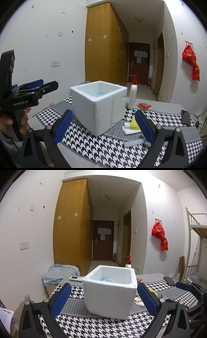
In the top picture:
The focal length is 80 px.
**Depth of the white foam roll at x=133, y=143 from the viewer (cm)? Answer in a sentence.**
The white foam roll at x=133, y=143 lies at roughly 21.1 cm from the camera.

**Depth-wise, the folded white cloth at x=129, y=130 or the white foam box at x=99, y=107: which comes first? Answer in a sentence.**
In this photo, of the folded white cloth at x=129, y=130 and the white foam box at x=99, y=107, the one closer to the camera is the white foam box.

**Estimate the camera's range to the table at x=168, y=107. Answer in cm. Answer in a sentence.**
The camera is separated from the table at x=168, y=107 by 40.9 cm.

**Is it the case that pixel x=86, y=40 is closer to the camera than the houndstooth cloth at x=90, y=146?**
No.

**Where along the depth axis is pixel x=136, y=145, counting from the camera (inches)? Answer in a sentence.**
Pixel x=136, y=145 is at a depth of 8.2 in.

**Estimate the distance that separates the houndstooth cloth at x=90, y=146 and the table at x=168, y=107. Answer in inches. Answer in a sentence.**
Measured point to point, the houndstooth cloth at x=90, y=146 and the table at x=168, y=107 are 21.3 in apart.

